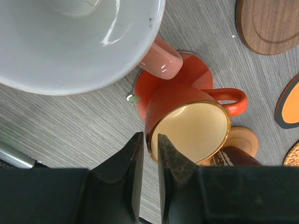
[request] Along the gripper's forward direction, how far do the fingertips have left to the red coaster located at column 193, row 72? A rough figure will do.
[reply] Roughly 6 centimetres.
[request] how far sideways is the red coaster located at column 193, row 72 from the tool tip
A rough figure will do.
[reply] 4 centimetres to the right, more or less.
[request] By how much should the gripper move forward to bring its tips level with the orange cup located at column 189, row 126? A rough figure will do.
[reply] Looks like 1 centimetre.
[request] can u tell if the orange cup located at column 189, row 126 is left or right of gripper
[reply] Should be right.
